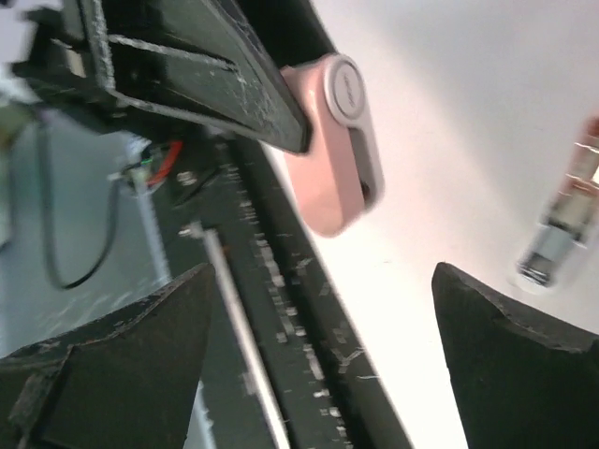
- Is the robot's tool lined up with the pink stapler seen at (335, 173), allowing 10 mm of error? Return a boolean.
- false
